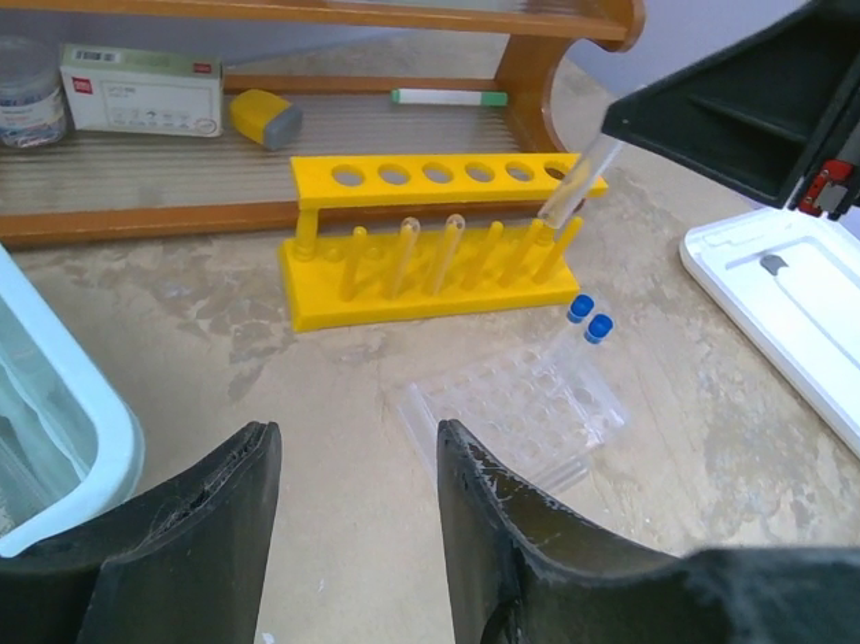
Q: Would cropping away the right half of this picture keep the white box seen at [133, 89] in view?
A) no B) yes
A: B
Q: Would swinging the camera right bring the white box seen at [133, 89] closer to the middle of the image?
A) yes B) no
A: B
